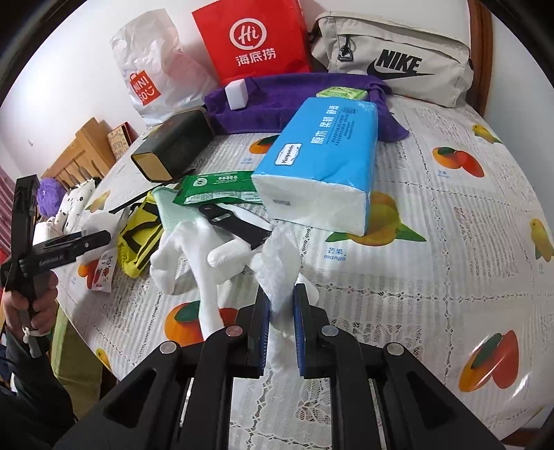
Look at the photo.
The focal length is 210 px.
<question>Which sits in front relative to the camera, pixel column 444, row 212 or pixel column 242, row 75?
1: pixel column 444, row 212
2: pixel column 242, row 75</question>
<answer>1: pixel column 444, row 212</answer>
<question>How far apart are pixel column 141, row 78 and pixel column 273, row 178 in real space, point to point?
1: 0.724 m
2: 0.503 m</question>
<answer>2: 0.503 m</answer>
<question>which is deeper pixel column 141, row 78 or pixel column 273, row 178
1: pixel column 141, row 78
2: pixel column 273, row 178</question>
<answer>1: pixel column 141, row 78</answer>
